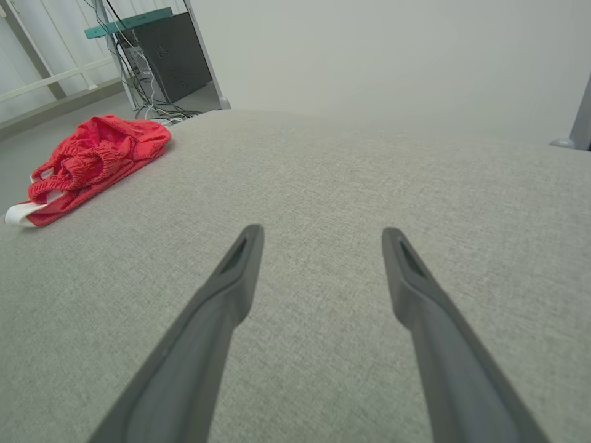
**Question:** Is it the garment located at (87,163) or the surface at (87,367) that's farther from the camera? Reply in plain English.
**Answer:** My answer is the garment located at (87,163).

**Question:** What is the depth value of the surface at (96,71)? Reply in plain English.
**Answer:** It's roughly 274.5 cm from the lens.

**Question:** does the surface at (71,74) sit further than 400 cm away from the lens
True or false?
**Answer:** false

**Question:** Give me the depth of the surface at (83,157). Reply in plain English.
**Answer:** Somewhere near 35.8 cm.

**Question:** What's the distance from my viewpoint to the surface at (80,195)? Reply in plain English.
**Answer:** Estimated at 35.6 cm.

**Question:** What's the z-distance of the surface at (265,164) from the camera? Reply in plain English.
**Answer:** 33.3 cm.

